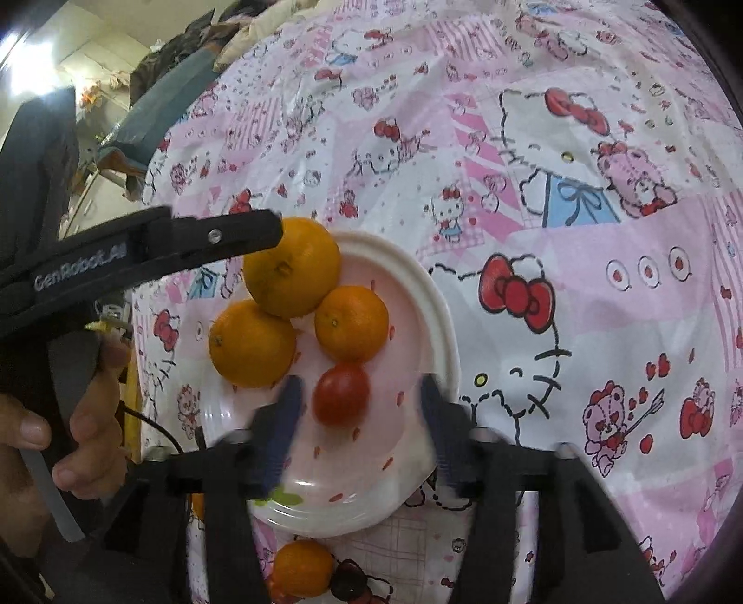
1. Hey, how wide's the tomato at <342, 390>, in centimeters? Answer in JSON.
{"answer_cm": 3.1}
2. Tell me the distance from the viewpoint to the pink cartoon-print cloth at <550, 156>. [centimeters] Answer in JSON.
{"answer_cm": 13.5}
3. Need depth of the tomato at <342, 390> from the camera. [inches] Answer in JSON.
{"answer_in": 5.9}
